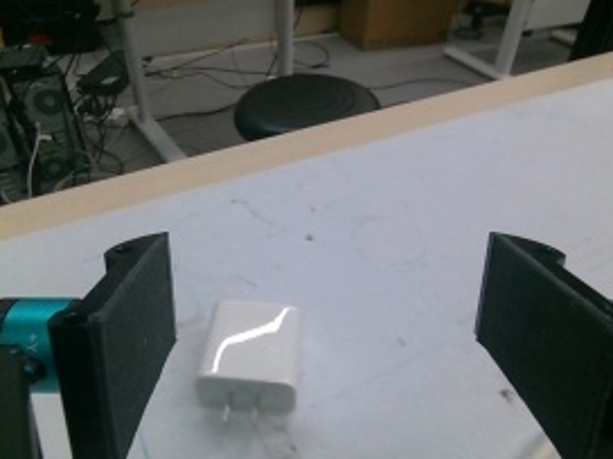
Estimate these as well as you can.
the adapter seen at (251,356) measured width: 2 in.
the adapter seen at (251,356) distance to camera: 9 in.
